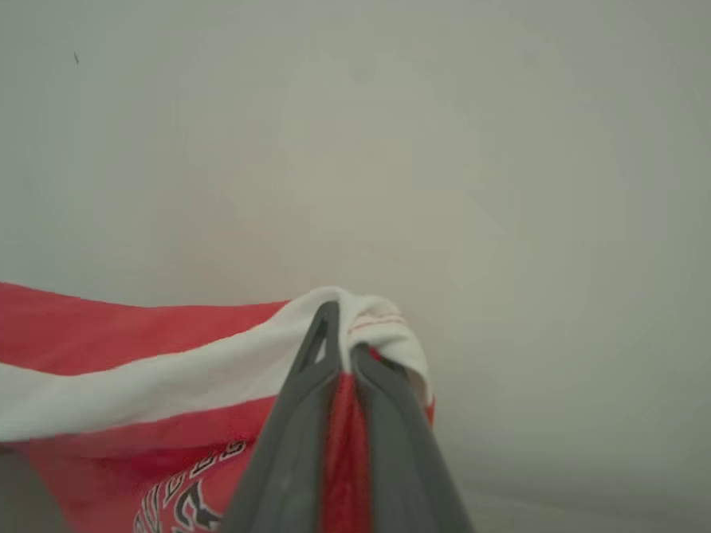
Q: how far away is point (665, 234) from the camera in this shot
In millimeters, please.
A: ~289 mm
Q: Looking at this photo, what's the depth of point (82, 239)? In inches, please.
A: ~16.1 in
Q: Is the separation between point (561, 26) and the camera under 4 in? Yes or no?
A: no
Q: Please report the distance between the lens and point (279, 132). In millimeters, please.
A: ~329 mm
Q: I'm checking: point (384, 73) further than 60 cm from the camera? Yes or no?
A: no
